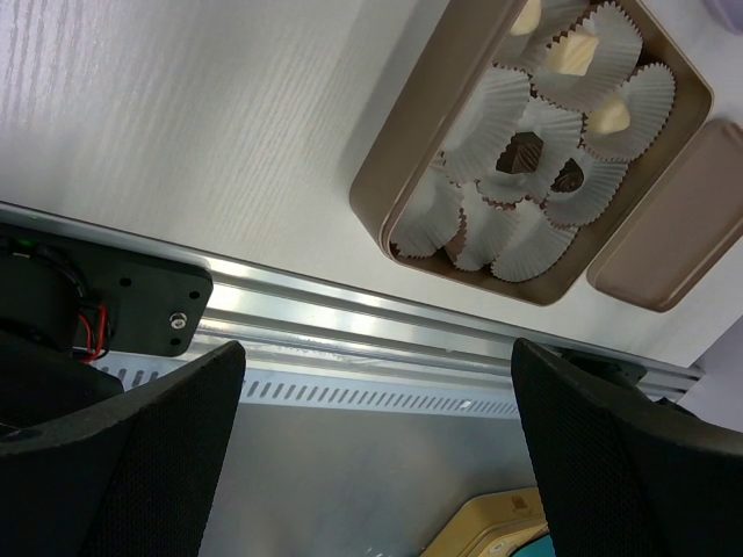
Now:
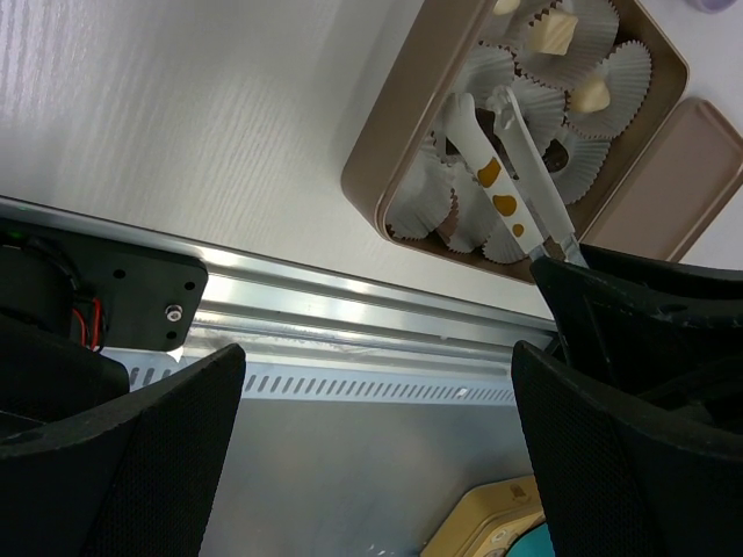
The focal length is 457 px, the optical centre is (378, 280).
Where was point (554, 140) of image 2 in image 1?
[569, 161]
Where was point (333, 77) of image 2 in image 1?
[344, 94]
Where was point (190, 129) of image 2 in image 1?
[199, 143]
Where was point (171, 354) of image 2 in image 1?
[175, 359]
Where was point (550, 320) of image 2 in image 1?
[560, 337]
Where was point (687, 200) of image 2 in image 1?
[708, 221]
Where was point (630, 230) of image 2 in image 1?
[647, 250]
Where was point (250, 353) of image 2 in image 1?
[252, 359]
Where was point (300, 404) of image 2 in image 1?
[301, 410]
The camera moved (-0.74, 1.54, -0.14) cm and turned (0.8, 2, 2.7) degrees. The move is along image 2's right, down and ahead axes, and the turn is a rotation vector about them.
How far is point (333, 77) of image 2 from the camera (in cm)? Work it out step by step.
In image 1: (344, 94)
Lens distortion: small
Corrected for the turn = (344, 94) rotated by (-0.8, -2, -2.7) degrees = (320, 103)
Parallax in y = 103 - 77 = 26 px
Pixels from centre = 103 - 280 = -177 px
Depth = (focal length * move down - pixels from centre * move ahead) / parallax = (457 * 1.54 - (-177) * (-0.14)) / 26 = (703.78 - 24.78) / 26 = 679 / 26 = 26.1 cm
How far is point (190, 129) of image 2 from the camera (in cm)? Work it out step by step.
In image 1: (199, 143)
Lens distortion: small
Corrected for the turn = (199, 143) rotated by (-0.8, -2, -2.7) degrees = (175, 157)
Parallax in y = 157 - 129 = 28 px
Pixels from centre = 157 - 280 = -123 px
Depth = (focal length * move down - pixels from centre * move ahead) / parallax = (457 * 1.54 - (-123) * (-0.14)) / 28 = (703.78 - 17.22) / 28 = 686.56 / 28 = 24.5 cm
